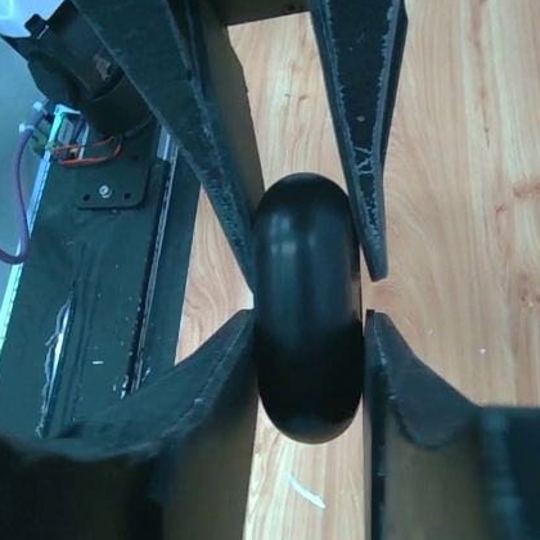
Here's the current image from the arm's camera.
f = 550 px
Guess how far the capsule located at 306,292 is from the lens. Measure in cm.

about 12.4 centimeters

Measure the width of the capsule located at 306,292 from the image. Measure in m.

about 0.025 meters

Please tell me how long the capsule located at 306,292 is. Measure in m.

about 0.063 meters

